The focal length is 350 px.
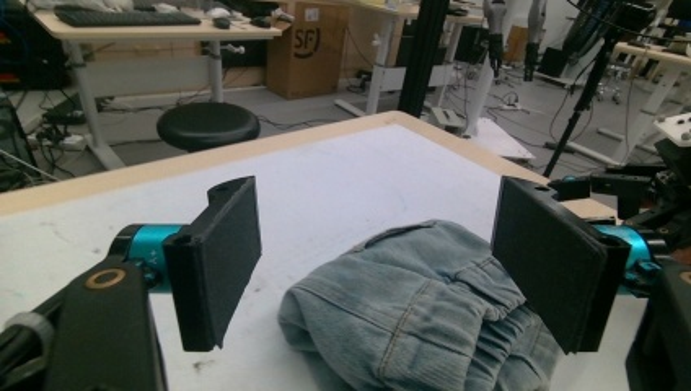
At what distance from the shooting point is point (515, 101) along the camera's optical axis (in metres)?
3.221

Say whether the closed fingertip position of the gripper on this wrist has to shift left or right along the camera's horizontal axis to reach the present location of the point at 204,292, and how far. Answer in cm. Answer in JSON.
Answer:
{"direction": "left", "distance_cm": 3.9}

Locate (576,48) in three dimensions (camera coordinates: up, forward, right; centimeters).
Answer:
(63.6, 152.8, 101.2)

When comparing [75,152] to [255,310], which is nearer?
[255,310]

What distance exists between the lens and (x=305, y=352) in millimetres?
260

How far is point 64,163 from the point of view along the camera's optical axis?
60.86 inches

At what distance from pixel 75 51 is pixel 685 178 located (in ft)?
5.713

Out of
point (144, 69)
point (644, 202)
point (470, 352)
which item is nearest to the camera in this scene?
point (470, 352)

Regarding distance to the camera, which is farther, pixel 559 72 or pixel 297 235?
pixel 559 72

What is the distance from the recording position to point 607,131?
2.832 meters

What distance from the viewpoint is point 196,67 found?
5.727 feet

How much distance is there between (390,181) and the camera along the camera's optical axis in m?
0.494

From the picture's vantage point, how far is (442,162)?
576 millimetres

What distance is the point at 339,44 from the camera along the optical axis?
105.11 inches

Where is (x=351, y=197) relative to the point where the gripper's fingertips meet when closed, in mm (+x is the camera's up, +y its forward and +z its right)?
(1, 332, -2)

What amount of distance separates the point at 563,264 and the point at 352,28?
2933 mm

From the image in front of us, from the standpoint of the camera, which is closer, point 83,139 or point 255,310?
point 255,310

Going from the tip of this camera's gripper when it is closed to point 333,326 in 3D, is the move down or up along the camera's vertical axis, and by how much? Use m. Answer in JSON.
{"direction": "down", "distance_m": 0.078}

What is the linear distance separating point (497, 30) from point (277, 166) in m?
1.868

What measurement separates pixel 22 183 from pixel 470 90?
3.108 metres

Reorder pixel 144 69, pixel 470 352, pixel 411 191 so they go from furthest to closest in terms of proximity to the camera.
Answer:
pixel 144 69, pixel 411 191, pixel 470 352

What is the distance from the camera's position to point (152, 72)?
5.298 feet

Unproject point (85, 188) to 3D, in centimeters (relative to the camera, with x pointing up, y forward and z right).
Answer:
(0.6, 38.3, -28.3)

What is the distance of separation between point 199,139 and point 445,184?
2.518 feet

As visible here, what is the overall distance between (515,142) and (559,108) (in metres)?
1.343

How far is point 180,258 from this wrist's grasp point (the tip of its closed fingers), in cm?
6.1

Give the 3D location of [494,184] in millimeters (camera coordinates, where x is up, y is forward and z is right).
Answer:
(13, 536, 229)
